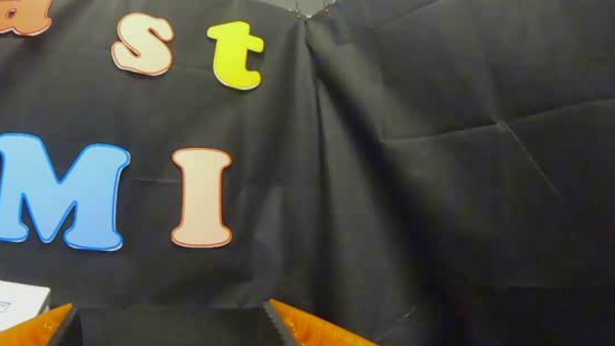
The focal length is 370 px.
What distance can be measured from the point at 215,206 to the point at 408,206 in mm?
498

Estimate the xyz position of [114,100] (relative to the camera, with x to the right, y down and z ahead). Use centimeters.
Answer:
(-48.9, -21.9, 80.8)

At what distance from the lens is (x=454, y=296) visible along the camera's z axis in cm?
76.0

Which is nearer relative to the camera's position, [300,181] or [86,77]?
[86,77]

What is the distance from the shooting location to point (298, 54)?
3.916 ft

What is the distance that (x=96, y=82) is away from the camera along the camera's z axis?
0.785 m

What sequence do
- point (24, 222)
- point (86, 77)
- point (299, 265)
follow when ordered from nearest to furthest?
1. point (24, 222)
2. point (86, 77)
3. point (299, 265)

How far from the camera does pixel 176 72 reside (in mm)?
936

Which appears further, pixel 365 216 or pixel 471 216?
pixel 365 216

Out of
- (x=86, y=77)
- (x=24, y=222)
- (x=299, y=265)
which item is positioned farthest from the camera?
(x=299, y=265)

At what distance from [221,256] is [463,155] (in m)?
0.666

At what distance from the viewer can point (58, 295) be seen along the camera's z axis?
0.631 metres

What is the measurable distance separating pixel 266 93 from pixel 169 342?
0.858 meters

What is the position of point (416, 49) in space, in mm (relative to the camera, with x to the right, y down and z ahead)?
(324, -362, 912)

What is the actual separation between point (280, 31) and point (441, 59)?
61.6cm

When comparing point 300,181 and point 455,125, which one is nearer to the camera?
point 455,125

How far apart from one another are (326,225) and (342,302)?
0.792ft

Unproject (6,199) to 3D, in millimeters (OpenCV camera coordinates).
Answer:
(-664, 81, 592)

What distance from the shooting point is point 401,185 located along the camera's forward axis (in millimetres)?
892

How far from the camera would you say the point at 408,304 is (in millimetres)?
832

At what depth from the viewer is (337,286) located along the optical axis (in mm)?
904

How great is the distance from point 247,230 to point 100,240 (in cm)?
39.1

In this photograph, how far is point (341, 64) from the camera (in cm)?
110.5
